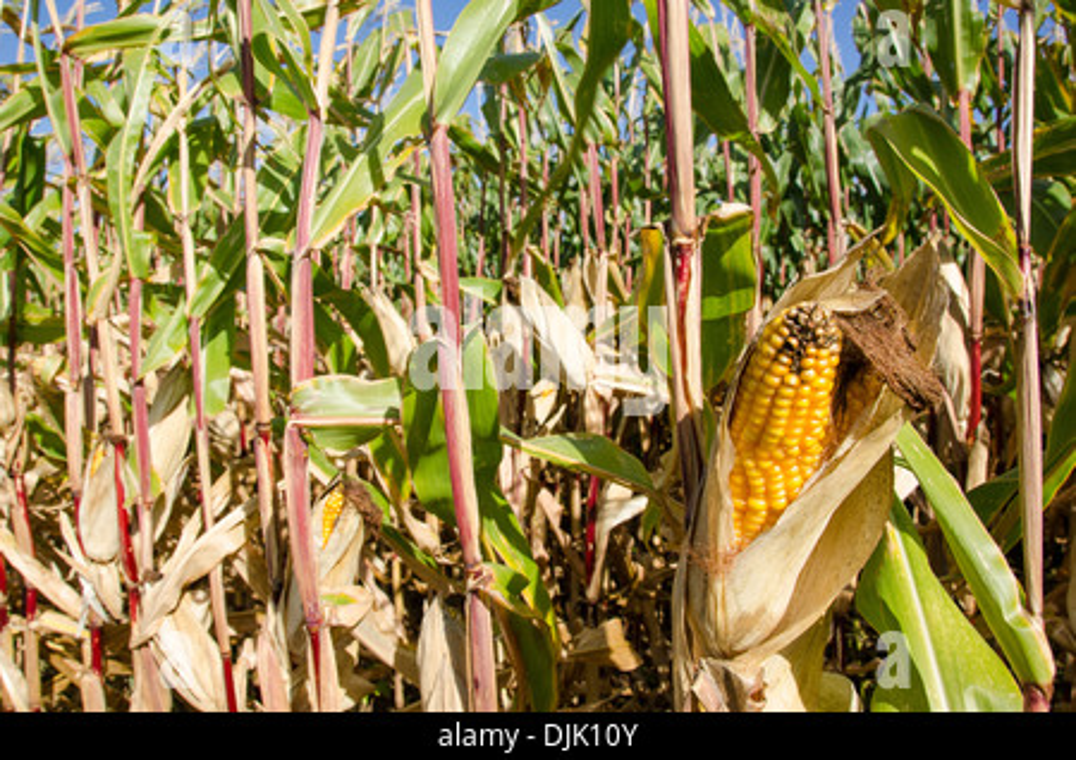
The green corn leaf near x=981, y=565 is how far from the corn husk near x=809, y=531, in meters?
Approximately 0.11 m
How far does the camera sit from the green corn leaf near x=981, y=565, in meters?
Approximately 0.63 m
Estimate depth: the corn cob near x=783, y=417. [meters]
Approximately 0.63 m
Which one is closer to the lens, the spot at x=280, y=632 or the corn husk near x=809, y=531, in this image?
The corn husk near x=809, y=531
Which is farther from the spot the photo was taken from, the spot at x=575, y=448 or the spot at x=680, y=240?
The spot at x=575, y=448
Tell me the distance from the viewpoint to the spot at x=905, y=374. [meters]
Approximately 0.62 m
